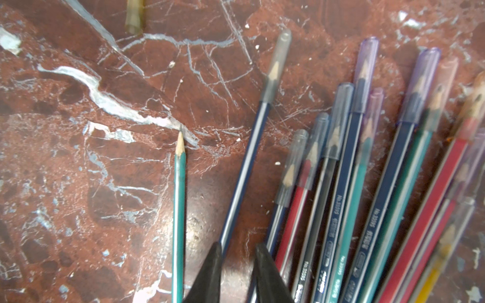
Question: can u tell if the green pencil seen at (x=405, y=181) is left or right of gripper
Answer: From what I can see, right.

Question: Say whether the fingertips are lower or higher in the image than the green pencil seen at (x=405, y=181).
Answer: The fingertips are lower in the image.

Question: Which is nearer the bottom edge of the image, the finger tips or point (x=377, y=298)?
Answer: Point (x=377, y=298) is closer to the bottom edge than the finger tips.

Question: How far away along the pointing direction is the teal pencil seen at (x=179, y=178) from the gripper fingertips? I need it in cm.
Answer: 3.2 cm forward.

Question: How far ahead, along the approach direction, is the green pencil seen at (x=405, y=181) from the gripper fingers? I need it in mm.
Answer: About 26 mm, forward only.

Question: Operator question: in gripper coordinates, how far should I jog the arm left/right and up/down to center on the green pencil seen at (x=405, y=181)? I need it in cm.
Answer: Shift 10.5 cm to the right and 2.5 cm up.

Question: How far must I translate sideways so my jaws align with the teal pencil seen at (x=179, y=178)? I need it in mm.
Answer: 40 mm to the left, roughly.

